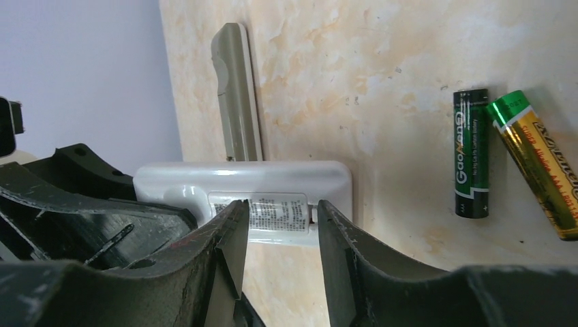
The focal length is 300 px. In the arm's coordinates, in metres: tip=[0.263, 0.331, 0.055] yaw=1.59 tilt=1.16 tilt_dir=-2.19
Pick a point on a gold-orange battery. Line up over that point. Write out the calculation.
Gold-orange battery: pixel (551, 177)
Spot straight below the gripper: (300, 202)
Gap right in the image: about 0.091 m
Gap up in the image: about 0.037 m
Image right, in the arm's axes = (cos(yaw), sin(yaw)) = (cos(1.59), sin(1.59)) = (-0.019, 1.000)
Image up, in the arm's axes = (-sin(yaw), cos(yaw)) = (-1.000, -0.019)
Move = gap right * image right + gap up * image up = 0.091 * (-0.019, 1.000) + 0.037 * (-1.000, -0.019) = (-0.039, 0.090) m
New position = tip + move = (0.263, 0.331) + (-0.039, 0.090) = (0.224, 0.421) m
Length of the move = sqrt((-0.039)^2 + 0.090^2) = 0.098 m
Lined up to begin with (within 0.02 m)? 0.098 >= 0.02, so no
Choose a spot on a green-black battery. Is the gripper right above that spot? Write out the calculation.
Green-black battery: pixel (470, 100)
Spot straight below the gripper: (300, 202)
Gap right in the image: about 0.067 m
Gap up in the image: about 0.056 m
Image right, in the arm's axes = (cos(yaw), sin(yaw)) = (cos(1.59), sin(1.59)) = (-0.019, 1.000)
Image up, in the arm's axes = (-sin(yaw), cos(yaw)) = (-1.000, -0.019)
Move = gap right * image right + gap up * image up = 0.067 * (-0.019, 1.000) + 0.056 * (-1.000, -0.019) = (-0.057, 0.066) m
New position = tip + move = (0.263, 0.331) + (-0.057, 0.066) = (0.206, 0.397) m
Length of the move = sqrt((-0.057)^2 + 0.066^2) = 0.087 m
Lined up (within 0.02 m)? 0.087 >= 0.02, so no
